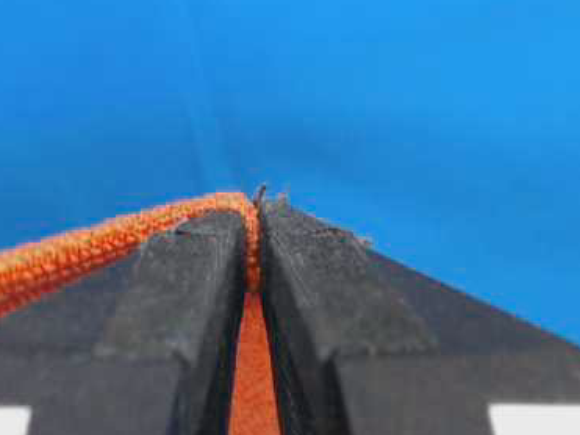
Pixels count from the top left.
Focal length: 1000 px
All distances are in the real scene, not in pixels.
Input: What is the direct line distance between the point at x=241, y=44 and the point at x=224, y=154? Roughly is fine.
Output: Looks like 5 cm.
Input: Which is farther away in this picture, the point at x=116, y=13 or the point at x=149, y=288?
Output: The point at x=116, y=13, it's more distant.
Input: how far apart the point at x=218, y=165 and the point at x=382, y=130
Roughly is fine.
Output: 6 cm or so.
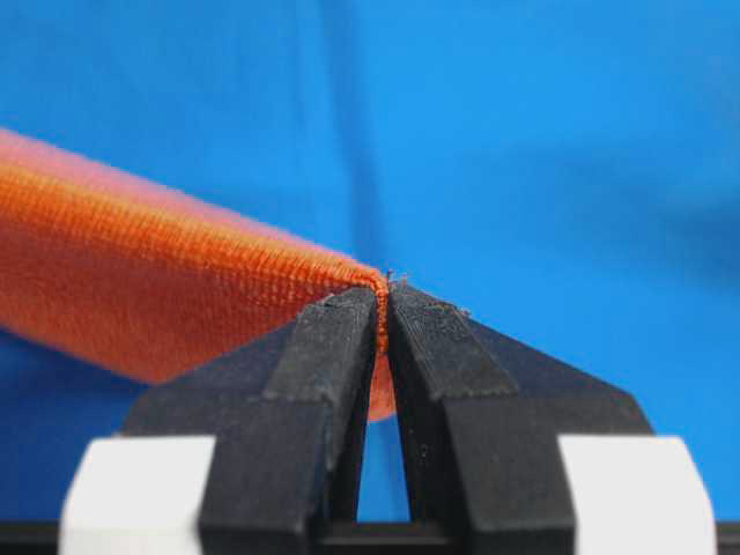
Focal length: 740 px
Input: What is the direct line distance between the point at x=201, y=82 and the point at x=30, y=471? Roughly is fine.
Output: Looks like 19 cm.
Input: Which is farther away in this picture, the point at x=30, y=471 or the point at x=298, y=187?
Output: The point at x=298, y=187, it's more distant.
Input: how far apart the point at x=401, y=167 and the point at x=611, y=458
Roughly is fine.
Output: 28 cm or so.
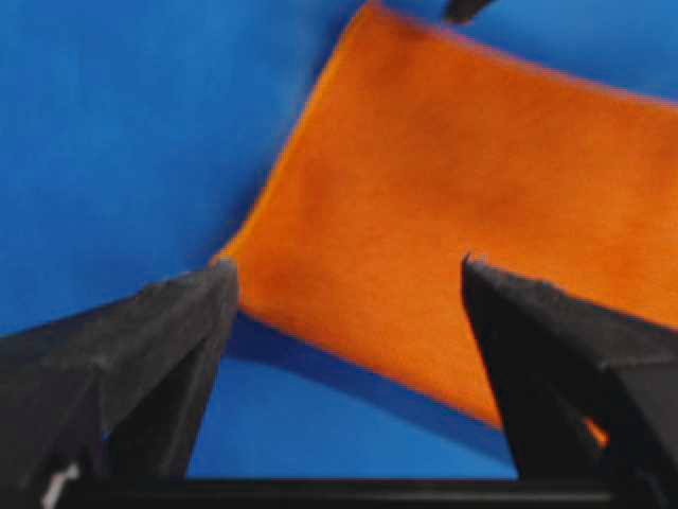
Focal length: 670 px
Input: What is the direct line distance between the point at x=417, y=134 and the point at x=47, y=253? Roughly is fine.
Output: Looks like 15 cm.
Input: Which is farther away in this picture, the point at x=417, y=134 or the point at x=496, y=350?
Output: The point at x=417, y=134, it's more distant.
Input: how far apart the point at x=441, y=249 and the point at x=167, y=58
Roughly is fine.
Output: 15 cm or so.
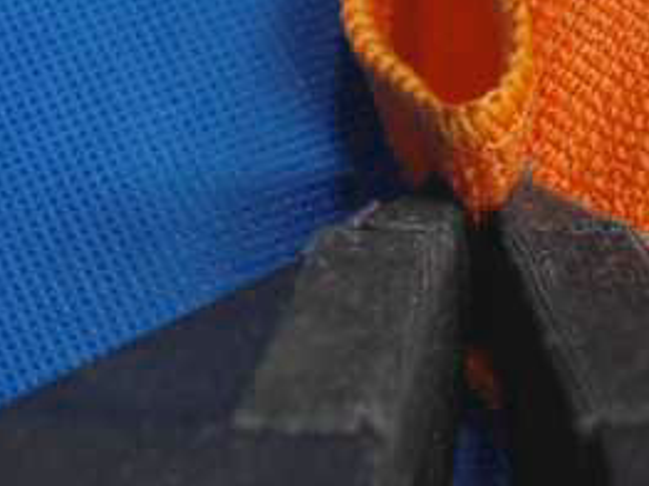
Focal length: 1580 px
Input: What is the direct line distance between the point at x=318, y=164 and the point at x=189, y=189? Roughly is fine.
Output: Looks like 2 cm.
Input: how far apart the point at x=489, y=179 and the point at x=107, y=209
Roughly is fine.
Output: 4 cm or so.
